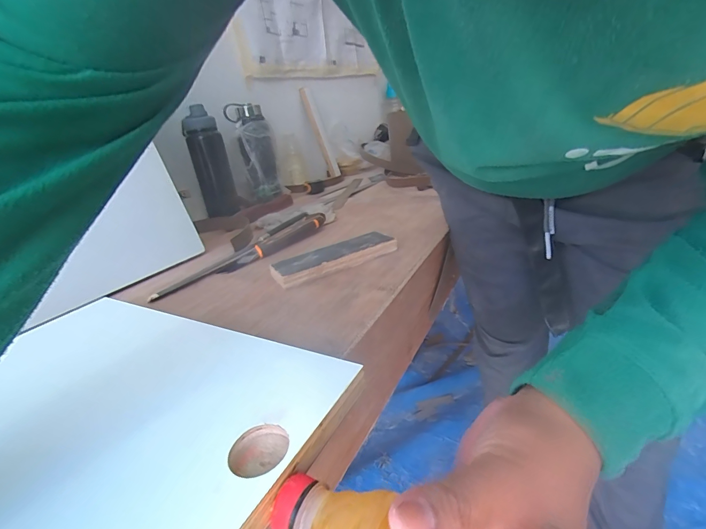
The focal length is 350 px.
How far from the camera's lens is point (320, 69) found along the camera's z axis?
117.1 cm

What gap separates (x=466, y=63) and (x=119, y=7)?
0.181 meters

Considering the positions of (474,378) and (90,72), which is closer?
(90,72)

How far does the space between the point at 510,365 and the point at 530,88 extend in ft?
1.953

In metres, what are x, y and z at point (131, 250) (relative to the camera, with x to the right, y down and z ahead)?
(-0.313, -0.019, 0.494)

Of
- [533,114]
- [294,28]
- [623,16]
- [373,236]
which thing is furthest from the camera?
[294,28]

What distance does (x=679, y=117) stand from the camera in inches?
7.15

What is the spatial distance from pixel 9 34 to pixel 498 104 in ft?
0.810

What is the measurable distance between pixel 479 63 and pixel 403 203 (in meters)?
0.552

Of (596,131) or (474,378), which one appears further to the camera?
(474,378)

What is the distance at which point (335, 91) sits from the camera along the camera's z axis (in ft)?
4.232

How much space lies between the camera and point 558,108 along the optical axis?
20.2cm

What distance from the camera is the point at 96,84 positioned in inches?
6.82

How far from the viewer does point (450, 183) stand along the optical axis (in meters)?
0.517

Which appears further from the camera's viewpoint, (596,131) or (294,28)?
(294,28)

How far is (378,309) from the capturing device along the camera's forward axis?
0.376 m

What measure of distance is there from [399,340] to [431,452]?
0.577 m

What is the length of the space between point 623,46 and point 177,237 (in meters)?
0.589

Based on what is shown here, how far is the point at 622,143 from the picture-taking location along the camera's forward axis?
21.7 centimetres

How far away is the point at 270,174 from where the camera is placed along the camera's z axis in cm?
92.0

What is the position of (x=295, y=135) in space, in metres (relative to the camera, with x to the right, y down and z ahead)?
(-0.179, -0.400, 1.087)

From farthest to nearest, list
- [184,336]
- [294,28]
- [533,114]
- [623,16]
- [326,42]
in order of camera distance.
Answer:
1. [326,42]
2. [294,28]
3. [184,336]
4. [533,114]
5. [623,16]

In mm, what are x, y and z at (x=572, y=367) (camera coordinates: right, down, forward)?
(129, 61, 207)
